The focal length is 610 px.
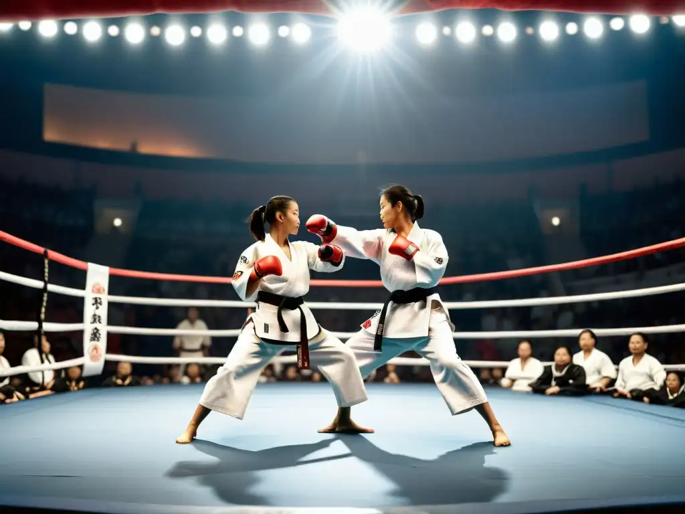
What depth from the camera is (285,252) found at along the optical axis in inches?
95.6

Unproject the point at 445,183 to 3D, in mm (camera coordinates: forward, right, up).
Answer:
(11367, 1914, 1369)

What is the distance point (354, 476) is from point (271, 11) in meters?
2.51

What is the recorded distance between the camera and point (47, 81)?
1003cm

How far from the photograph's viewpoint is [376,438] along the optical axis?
2305 millimetres

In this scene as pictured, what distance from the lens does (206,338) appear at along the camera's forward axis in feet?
19.7

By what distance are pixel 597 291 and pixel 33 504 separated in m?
8.36

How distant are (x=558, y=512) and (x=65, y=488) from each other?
1.15 m

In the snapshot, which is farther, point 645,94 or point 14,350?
point 645,94

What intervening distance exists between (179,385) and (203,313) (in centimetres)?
310

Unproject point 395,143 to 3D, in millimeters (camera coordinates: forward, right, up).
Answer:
(11344, 983, 2095)

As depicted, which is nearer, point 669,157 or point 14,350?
point 14,350

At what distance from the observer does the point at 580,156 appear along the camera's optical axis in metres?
10.7

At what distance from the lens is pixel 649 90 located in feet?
33.1

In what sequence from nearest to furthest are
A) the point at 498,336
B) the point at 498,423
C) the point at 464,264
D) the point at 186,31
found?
the point at 498,423 < the point at 498,336 < the point at 186,31 < the point at 464,264

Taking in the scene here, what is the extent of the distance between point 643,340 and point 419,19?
12.3 feet

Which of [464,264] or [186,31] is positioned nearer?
[186,31]

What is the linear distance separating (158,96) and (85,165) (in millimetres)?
1774

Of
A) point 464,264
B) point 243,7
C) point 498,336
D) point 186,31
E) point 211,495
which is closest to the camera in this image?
point 211,495

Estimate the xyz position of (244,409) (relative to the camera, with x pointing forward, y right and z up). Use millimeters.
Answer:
(2244, -358, -559)

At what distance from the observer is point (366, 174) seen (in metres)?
11.4

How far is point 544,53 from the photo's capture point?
10.2 m

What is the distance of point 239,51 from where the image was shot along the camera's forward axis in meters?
10.1
